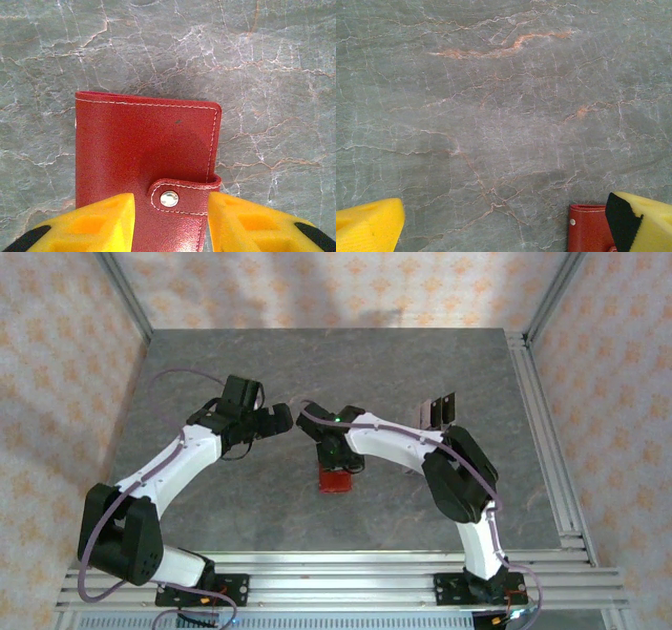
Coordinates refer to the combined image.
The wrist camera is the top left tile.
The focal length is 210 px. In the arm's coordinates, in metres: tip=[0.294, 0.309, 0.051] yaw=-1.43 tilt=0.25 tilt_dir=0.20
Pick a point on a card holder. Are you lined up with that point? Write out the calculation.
Card holder: pixel (141, 152)
Spot straight below the gripper: (171, 189)
Gap right in the picture: about -0.015 m
Gap up in the picture: about 0.018 m
Picture right, in the arm's axes = (cos(yaw), sin(yaw)) = (cos(-1.43), sin(-1.43)) = (0.140, -0.990)
Picture up, in the arm's axes = (-sin(yaw), cos(yaw)) = (0.990, 0.140)
Move = gap right * picture right + gap up * picture up = -0.015 * (0.140, -0.990) + 0.018 * (0.990, 0.140) = (0.016, 0.017) m
Goal = tip + move = (0.294, 0.309) + (0.016, 0.017) = (0.310, 0.326) m
Distance to move = sqrt(0.016^2 + 0.017^2) = 0.023 m
Lined up (within 0.02 m)? 0.023 >= 0.02, so no
